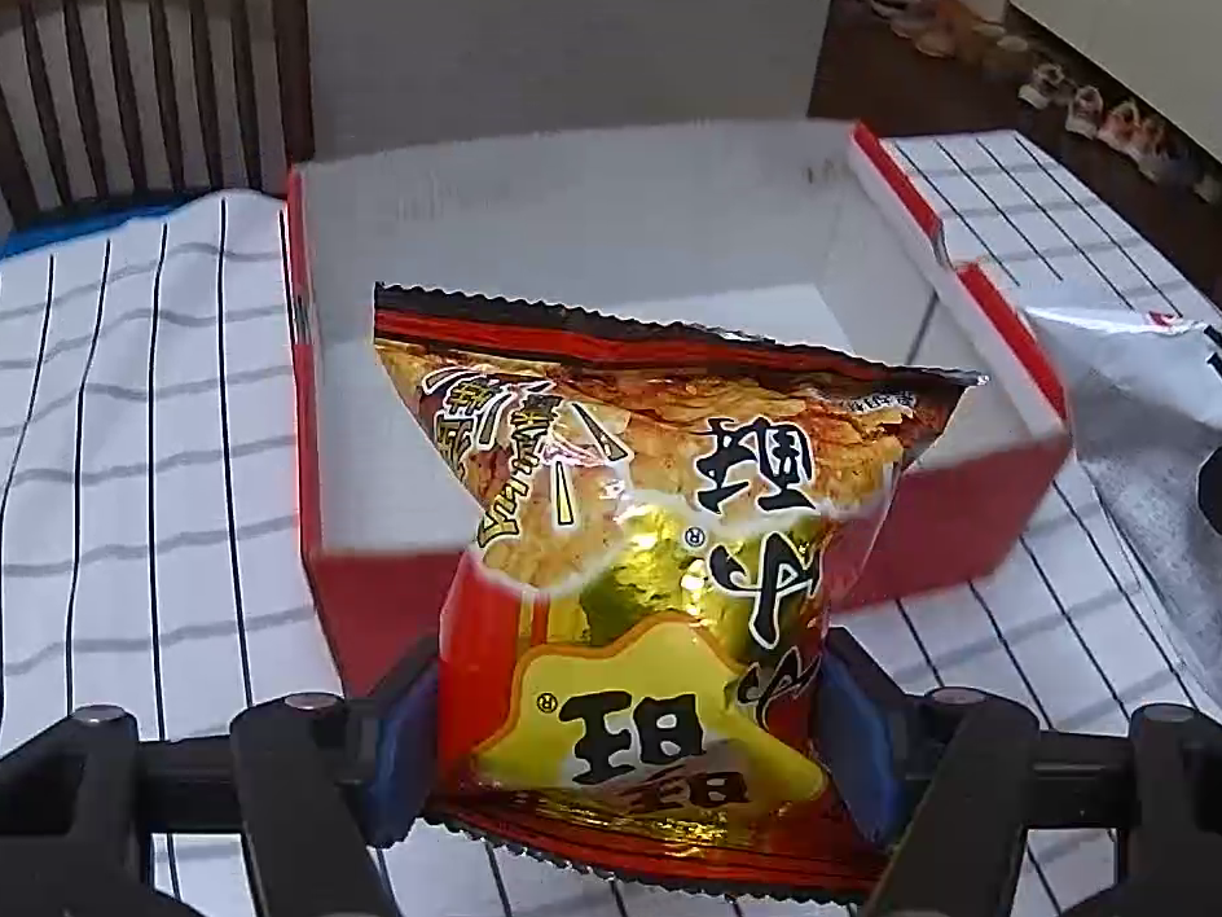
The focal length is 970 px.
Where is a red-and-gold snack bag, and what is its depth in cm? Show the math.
Location: (684, 495)
Endpoints: (588, 863), (678, 328)
Size in the image = √((678 − 588)² + (863 − 328)²) = 543 px
Actual size ≈ 7.5 cm
Depth = focal length × actual size / size in the image = 970 × 7.5 / 543 = 13.4 cm
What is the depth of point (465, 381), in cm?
13.6
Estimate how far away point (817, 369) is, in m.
0.140
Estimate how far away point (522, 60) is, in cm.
121.4
